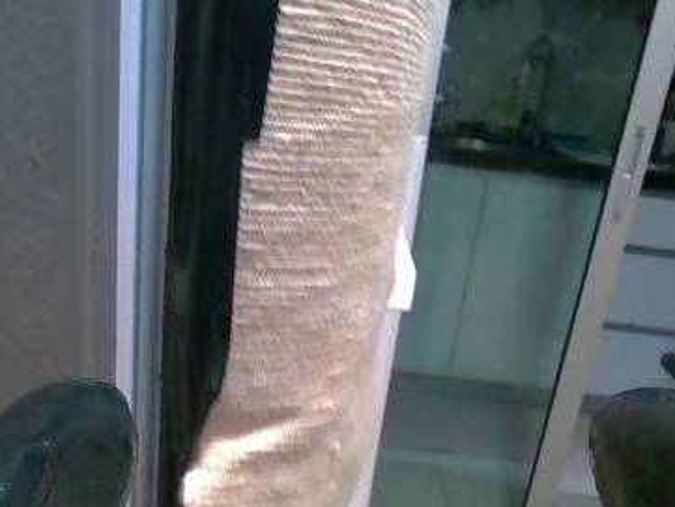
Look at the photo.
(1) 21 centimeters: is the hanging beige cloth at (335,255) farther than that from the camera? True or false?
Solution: false
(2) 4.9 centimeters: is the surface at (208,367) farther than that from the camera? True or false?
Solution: true
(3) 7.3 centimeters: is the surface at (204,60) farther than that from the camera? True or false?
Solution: true
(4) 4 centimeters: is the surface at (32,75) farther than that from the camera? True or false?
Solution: true
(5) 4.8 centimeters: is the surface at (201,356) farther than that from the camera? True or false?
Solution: true
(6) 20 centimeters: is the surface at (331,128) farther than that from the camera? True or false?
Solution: false
